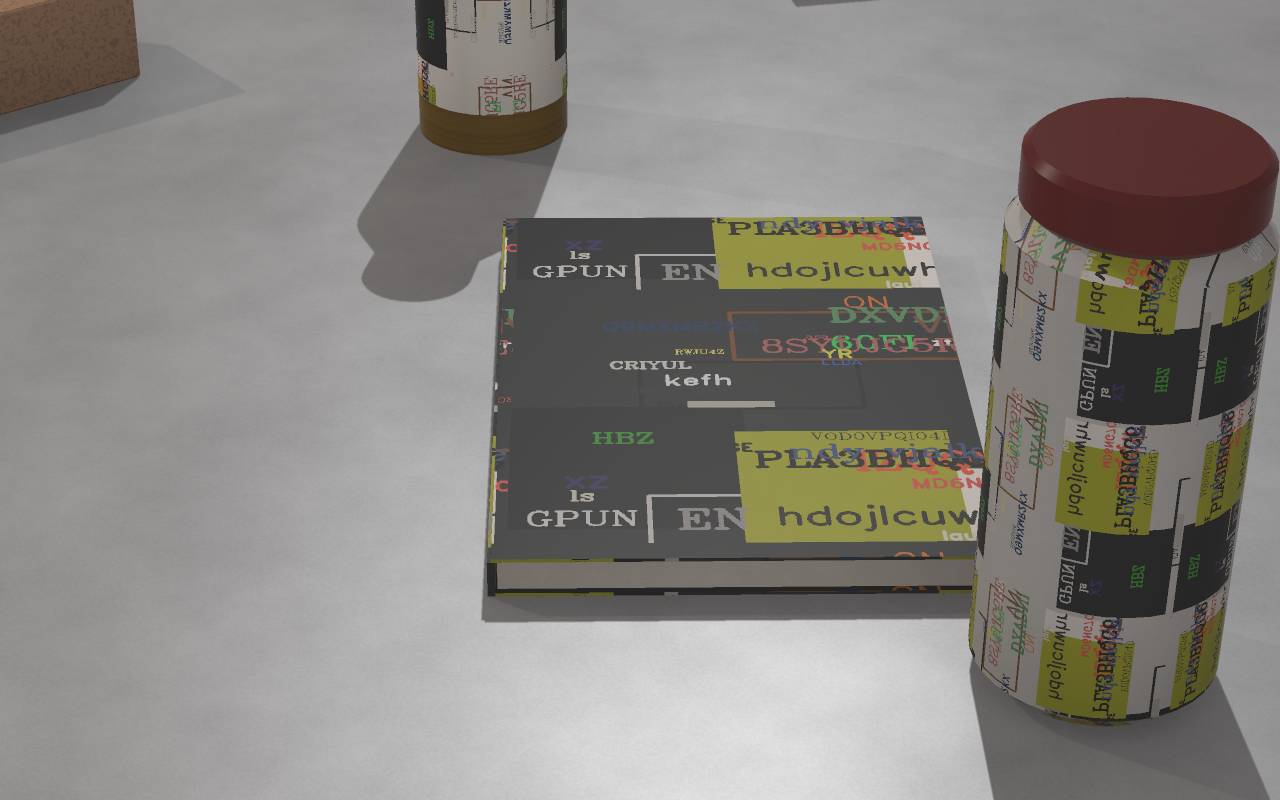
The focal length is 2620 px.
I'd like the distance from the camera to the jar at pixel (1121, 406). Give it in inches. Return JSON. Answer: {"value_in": 22.4}
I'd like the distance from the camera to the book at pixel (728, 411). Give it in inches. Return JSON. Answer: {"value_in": 28.5}
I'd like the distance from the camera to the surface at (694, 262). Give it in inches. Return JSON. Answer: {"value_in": 31.5}
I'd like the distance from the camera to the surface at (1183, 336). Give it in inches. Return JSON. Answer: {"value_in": 22.1}
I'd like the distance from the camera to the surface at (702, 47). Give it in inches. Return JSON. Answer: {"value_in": 38.5}
